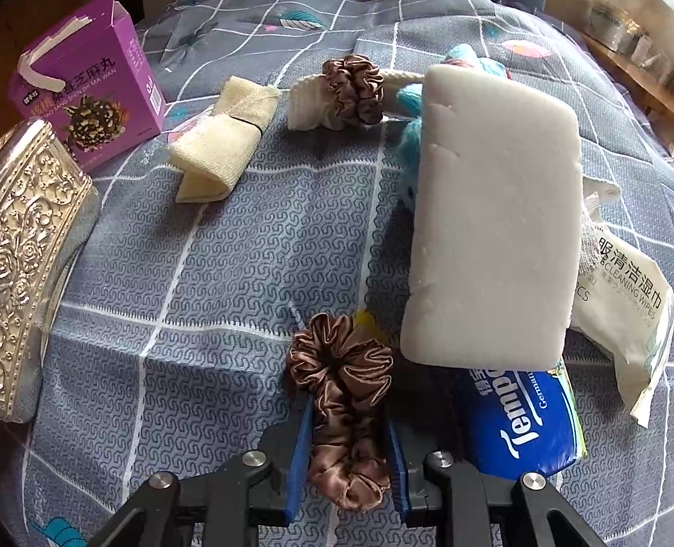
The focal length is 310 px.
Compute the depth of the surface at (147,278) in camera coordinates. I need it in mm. ~152 mm
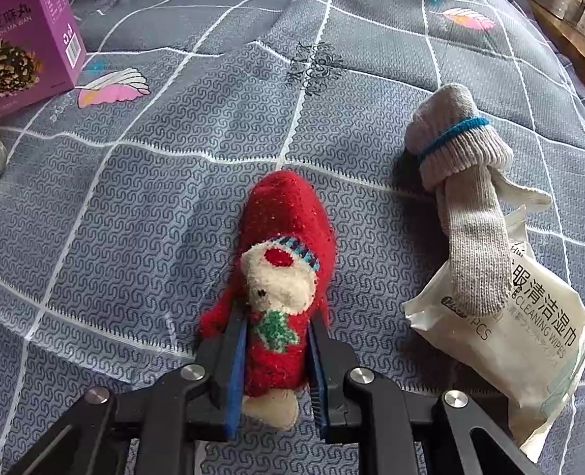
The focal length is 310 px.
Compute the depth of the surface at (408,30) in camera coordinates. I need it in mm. ~252 mm
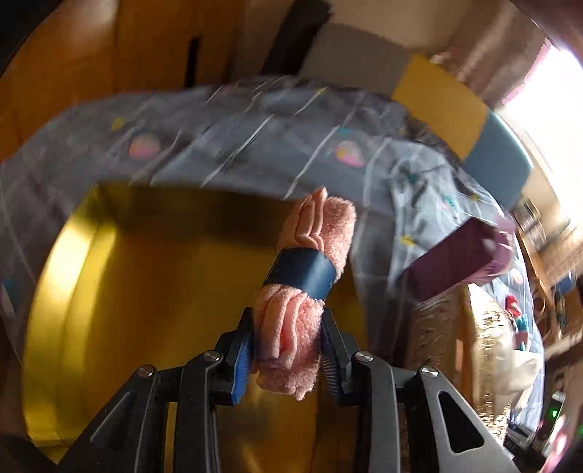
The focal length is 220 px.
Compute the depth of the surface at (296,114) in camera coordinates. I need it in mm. ~424 mm
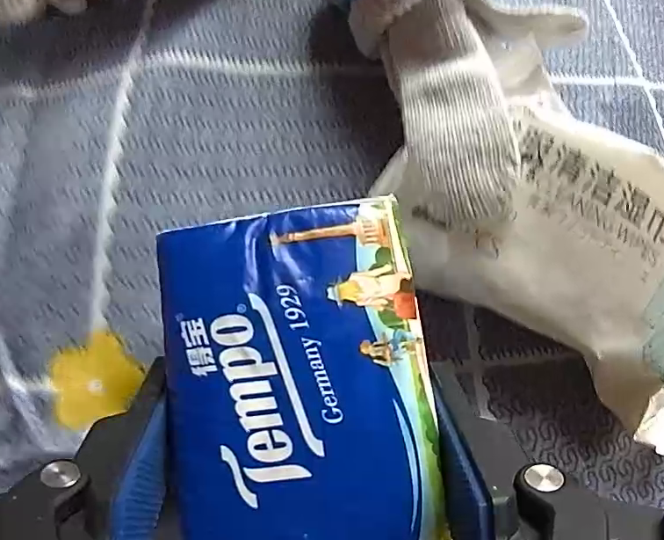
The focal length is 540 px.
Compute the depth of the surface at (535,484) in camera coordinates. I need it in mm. ~78 mm
